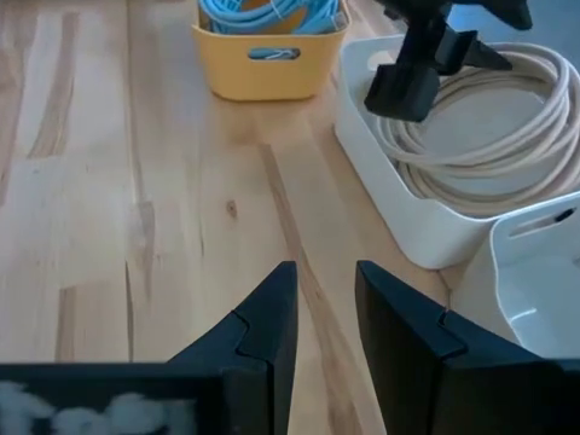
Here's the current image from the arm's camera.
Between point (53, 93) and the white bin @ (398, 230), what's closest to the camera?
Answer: The closer one is the white bin @ (398, 230).
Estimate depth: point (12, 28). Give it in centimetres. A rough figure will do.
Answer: 44cm.
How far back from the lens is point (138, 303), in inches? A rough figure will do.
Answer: 11in or so.
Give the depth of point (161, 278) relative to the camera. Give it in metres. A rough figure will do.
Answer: That's 0.28m.
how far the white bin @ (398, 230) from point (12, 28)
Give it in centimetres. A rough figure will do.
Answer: ~47cm
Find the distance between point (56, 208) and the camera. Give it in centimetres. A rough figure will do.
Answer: That's 31cm.
